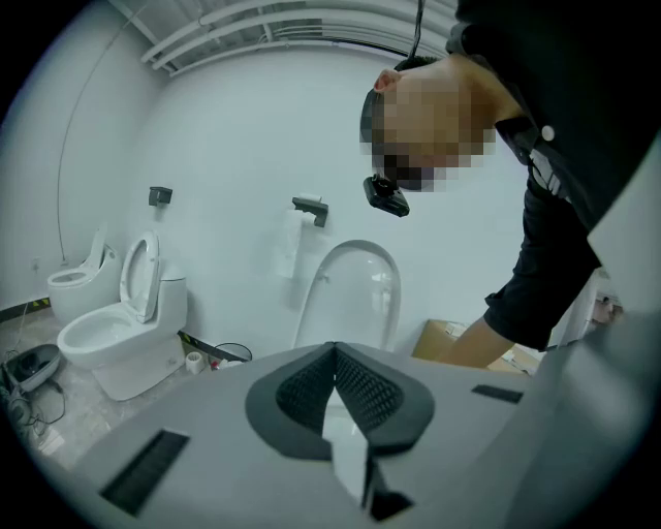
Estimate the camera's range to the spot at (405, 218).
Answer: The depth of the spot at (405, 218) is 75.4 centimeters.
closer to camera: the raised lid at pixel (355, 293) or the spot at (250, 348)?
Answer: Between the spot at (250, 348) and the raised lid at pixel (355, 293), the nearer to the camera turns out to be the raised lid at pixel (355, 293).
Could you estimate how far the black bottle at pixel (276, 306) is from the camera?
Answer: This photo doesn't show any black bottle.
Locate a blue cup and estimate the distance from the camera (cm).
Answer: I don't see any blue cup in this image.
How far back from the lens is the spot at (439, 244)?
Answer: The camera sees the spot at (439, 244) at a depth of 76.4 centimeters.
